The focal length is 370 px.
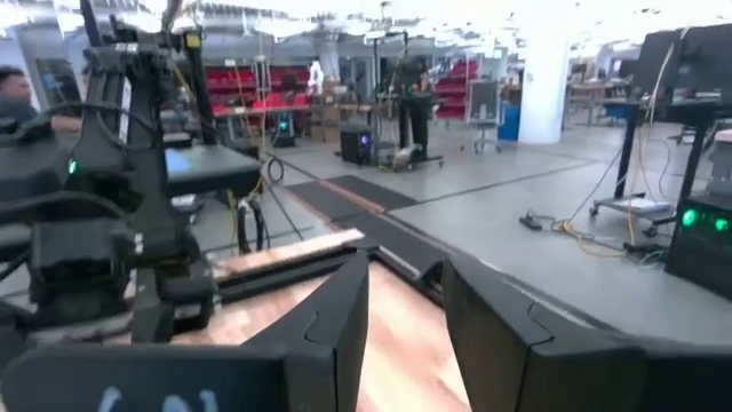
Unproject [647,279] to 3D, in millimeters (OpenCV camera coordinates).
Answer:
(1704, 442, 2243)

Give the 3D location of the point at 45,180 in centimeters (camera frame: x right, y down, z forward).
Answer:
(-25.0, -2.1, 28.1)

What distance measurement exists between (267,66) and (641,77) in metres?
4.54

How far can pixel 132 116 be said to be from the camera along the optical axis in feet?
1.45

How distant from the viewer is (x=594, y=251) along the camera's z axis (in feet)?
8.61

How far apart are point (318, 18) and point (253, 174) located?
5021 mm

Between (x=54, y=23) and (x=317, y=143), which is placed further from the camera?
(x=317, y=143)

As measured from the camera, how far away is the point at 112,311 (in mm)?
298

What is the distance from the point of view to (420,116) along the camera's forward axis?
491.4 cm

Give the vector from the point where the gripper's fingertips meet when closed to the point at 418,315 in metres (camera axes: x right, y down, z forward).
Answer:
(0.065, 0.151, 0.472)

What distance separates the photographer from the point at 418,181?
445.9 centimetres

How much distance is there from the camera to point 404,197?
3.91 metres

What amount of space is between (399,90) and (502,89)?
6.760 ft

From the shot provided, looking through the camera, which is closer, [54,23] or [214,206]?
[214,206]

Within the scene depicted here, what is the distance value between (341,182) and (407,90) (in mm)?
1481

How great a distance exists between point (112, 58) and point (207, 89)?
99.5cm

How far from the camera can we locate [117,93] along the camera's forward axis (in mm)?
440

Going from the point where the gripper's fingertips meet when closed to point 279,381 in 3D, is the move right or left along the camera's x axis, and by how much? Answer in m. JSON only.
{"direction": "left", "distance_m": 0.021}

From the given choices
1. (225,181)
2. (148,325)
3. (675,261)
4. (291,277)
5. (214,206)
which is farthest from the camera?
(214,206)

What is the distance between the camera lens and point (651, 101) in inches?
104.70

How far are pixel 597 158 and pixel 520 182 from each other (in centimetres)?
157.2

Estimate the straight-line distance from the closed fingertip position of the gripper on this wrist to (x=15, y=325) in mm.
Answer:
305

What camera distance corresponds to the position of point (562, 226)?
9.947 feet

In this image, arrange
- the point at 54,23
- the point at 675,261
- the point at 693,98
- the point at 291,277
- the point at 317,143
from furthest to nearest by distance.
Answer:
1. the point at 317,143
2. the point at 54,23
3. the point at 693,98
4. the point at 675,261
5. the point at 291,277

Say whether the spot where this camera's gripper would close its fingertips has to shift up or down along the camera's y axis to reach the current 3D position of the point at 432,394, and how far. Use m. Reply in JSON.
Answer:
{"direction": "down", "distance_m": 0.200}

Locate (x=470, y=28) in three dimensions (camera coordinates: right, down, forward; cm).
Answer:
(149.2, -266.6, 545.4)

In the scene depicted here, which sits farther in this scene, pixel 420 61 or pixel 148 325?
pixel 420 61
